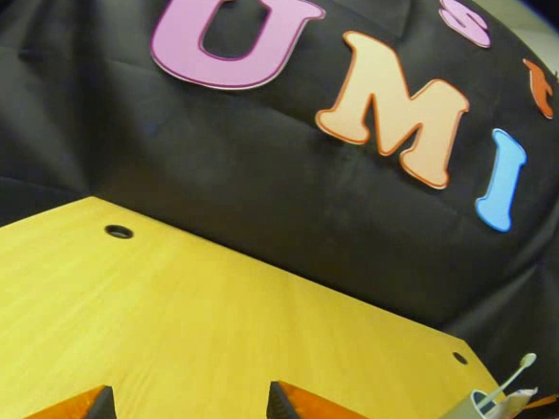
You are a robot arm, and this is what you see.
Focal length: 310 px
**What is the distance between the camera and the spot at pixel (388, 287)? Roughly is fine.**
I'd say 0.70 m.

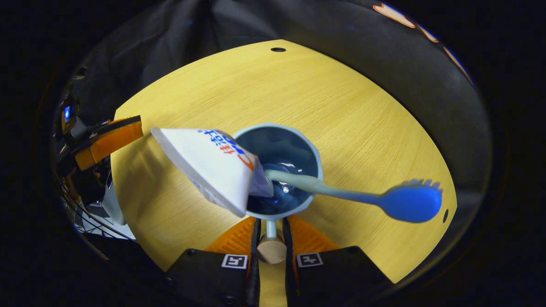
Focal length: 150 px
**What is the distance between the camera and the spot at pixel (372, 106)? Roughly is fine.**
I'd say 0.27 m.

